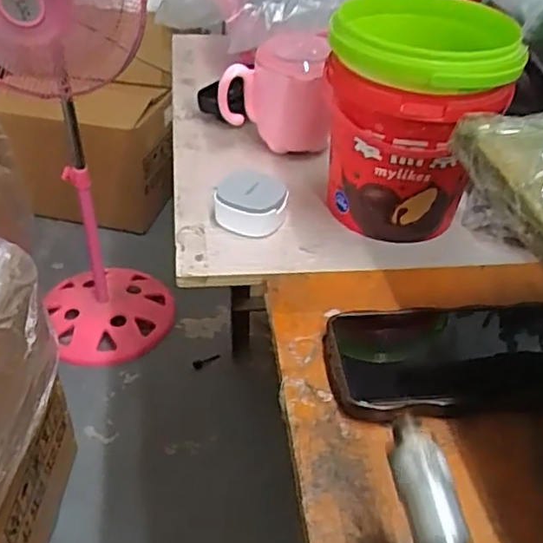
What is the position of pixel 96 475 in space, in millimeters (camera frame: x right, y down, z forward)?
(-321, 375, 1151)

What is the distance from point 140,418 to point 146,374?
0.110 metres

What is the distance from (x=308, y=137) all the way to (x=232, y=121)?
0.076 meters

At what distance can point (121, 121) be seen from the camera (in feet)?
4.922

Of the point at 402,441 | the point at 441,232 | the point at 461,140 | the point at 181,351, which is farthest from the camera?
the point at 181,351

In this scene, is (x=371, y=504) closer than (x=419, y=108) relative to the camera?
Yes

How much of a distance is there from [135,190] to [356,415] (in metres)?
1.362

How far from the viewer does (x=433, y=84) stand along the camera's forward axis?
1.314 feet

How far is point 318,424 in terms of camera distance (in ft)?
1.183

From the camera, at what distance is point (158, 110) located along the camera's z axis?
1.540m

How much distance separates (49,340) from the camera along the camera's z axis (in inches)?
36.09

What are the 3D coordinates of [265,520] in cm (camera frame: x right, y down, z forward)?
(-1.0, 42.2, 106.2)

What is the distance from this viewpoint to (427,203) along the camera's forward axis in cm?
47.9

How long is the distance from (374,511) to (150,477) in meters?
0.902

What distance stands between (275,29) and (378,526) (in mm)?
438

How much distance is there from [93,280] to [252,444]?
0.564m

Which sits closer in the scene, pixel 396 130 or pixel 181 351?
pixel 396 130

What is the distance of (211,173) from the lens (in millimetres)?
561

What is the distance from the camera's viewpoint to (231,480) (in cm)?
111.6

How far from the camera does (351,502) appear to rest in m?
0.323

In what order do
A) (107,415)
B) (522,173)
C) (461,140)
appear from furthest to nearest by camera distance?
(107,415)
(461,140)
(522,173)

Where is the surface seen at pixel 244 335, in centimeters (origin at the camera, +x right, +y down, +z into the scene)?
(-5.7, 13.2, 130.5)

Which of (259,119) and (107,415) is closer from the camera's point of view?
(259,119)
